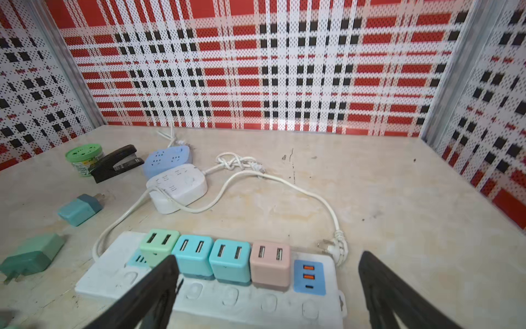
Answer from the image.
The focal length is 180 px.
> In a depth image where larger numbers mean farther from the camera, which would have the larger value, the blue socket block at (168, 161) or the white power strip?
the blue socket block
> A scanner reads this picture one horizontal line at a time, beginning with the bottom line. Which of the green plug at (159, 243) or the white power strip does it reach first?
the white power strip
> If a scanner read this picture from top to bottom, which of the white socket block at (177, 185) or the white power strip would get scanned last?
the white power strip
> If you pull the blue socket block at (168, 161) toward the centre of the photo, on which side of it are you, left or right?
right
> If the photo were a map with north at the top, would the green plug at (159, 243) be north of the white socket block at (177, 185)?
no
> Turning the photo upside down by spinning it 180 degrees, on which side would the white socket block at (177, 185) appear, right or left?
right
